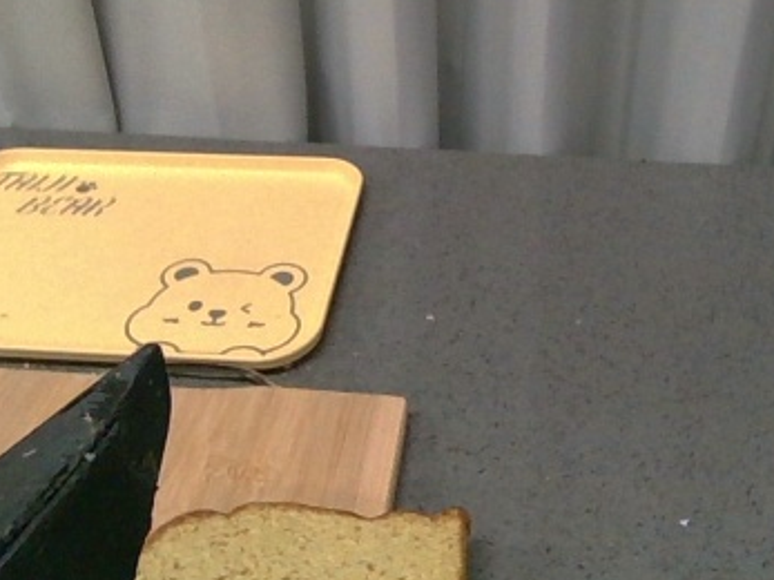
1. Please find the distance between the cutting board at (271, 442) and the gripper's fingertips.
0.375 m
